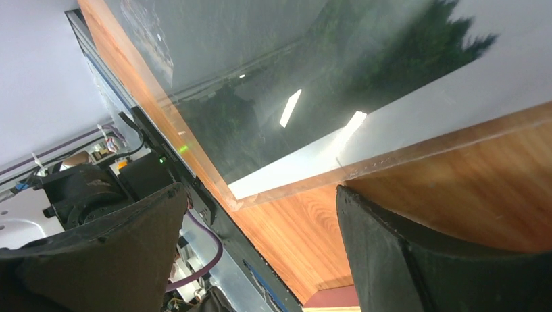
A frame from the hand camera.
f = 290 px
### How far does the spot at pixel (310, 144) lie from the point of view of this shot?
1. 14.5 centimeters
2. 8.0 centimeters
1

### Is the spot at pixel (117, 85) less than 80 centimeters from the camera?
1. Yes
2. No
1

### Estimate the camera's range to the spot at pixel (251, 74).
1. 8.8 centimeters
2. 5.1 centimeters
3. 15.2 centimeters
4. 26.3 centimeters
3

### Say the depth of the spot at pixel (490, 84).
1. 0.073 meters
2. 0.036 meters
1

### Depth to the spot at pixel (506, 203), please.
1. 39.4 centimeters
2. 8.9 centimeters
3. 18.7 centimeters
2

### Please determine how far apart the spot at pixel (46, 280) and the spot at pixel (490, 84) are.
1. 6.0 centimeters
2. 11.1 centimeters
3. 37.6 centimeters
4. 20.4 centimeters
2

